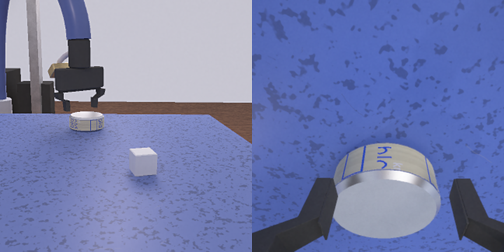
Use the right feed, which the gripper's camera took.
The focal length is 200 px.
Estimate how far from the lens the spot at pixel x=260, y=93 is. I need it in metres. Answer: around 0.137m
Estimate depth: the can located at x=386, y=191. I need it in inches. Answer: around 5.4in
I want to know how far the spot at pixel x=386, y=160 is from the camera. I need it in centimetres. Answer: around 13.6cm
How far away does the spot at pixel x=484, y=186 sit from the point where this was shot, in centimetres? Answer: around 18.4cm
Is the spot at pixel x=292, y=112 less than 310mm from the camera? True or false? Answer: true
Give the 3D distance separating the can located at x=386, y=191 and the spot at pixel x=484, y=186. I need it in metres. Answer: around 0.107m
